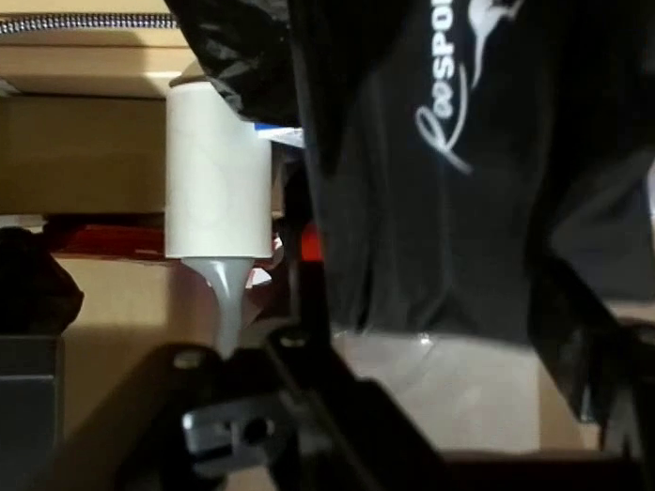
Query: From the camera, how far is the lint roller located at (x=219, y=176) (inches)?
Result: 16.0
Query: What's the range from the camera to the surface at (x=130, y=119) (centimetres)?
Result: 44.7
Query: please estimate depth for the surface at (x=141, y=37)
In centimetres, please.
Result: 38.6
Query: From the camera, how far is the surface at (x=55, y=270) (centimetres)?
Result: 41.2
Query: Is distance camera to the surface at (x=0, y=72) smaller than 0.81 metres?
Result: Yep
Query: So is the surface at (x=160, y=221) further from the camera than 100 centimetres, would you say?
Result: Nope
